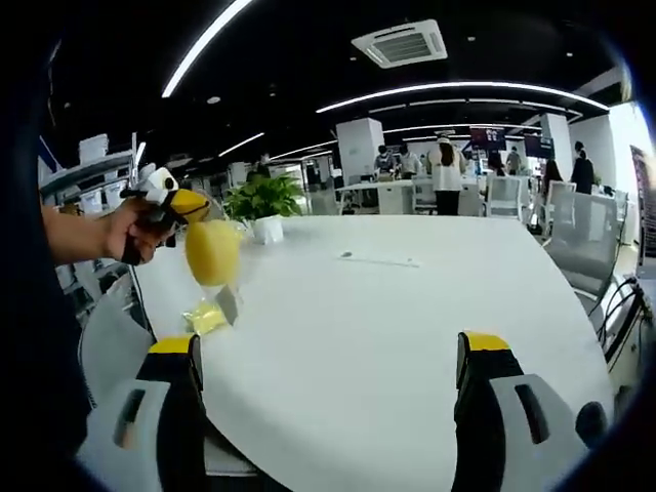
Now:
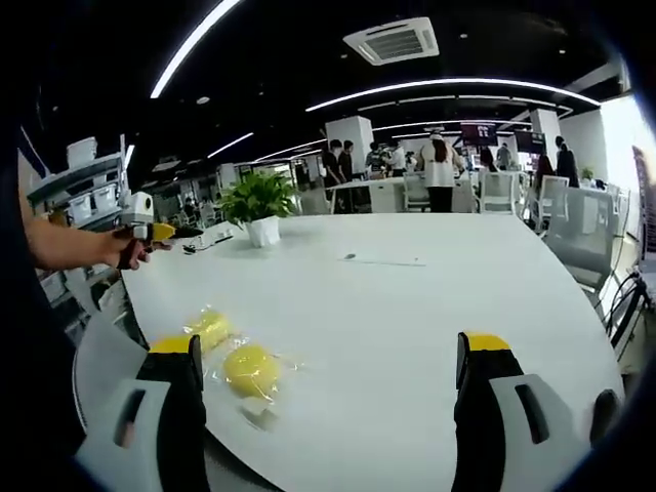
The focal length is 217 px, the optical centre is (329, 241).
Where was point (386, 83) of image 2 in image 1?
[395, 86]
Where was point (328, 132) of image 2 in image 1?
[339, 134]
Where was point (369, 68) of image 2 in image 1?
[378, 70]
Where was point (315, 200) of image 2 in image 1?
[325, 200]
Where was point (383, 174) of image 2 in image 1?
[392, 177]
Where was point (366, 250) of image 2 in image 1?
[362, 249]
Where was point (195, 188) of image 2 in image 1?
[206, 185]
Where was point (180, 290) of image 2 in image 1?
[185, 282]
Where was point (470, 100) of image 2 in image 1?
[480, 104]
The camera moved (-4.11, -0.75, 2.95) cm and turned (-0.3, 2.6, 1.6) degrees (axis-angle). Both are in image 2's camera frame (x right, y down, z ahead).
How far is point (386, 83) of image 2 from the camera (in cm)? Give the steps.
Same point in image 1: (395, 86)
Lens distortion: too large to triangulate
Depth ~ 310.1 cm
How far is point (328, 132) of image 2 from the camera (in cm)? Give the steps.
Same point in image 1: (339, 134)
Lens distortion: too large to triangulate
Depth ~ 576.0 cm
